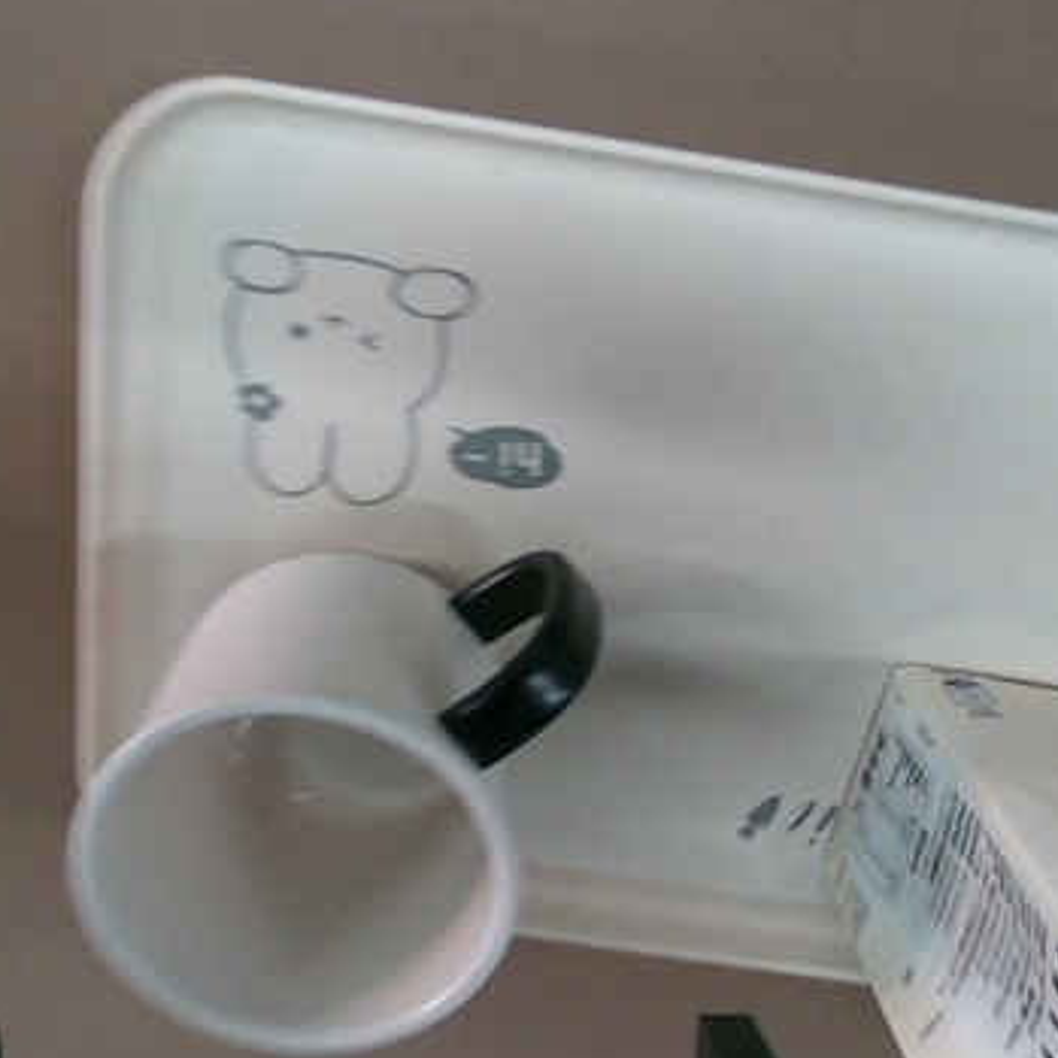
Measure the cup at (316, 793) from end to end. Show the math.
True span ≈ 12.1 cm
Edge pixels: (241, 1044), (387, 559)
Span in pixels = √((387 - 241)² + (1044 - 559)²) = 506 px
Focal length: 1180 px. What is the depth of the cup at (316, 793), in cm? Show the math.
Distance from the camera = focal length × true span / span in pixels = 1180 × 12.1 / 506 = 28.2 cm
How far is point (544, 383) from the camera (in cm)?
28.7
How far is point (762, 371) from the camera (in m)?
0.281
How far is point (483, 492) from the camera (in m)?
0.300
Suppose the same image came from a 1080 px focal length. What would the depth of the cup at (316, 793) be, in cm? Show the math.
Distance from the camera = focal length × true span / span in pixels = 1080 × 12.1 / 506 = 25.8 cm
